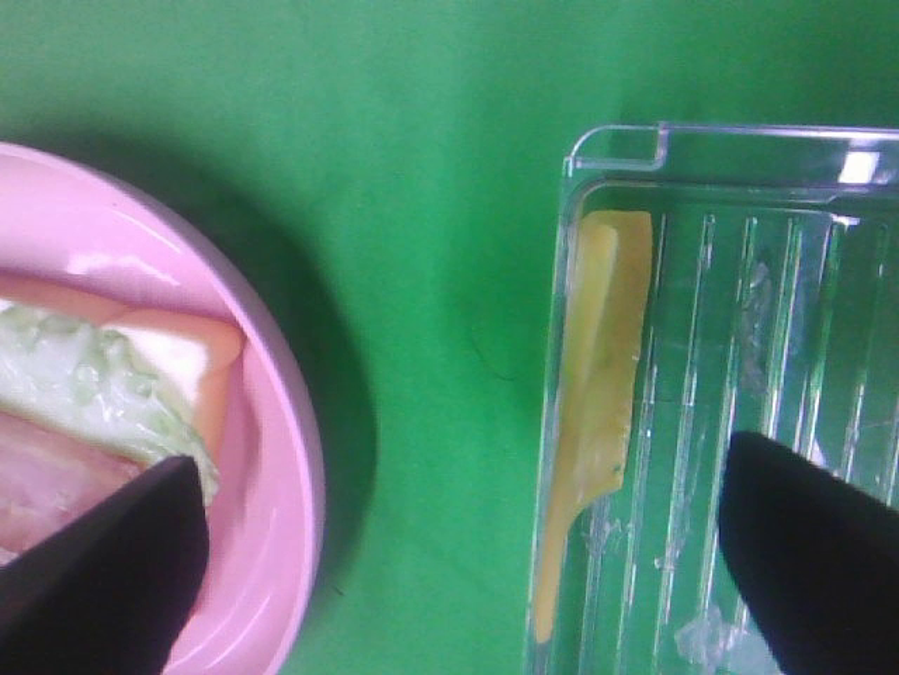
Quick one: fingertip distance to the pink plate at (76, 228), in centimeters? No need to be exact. 17
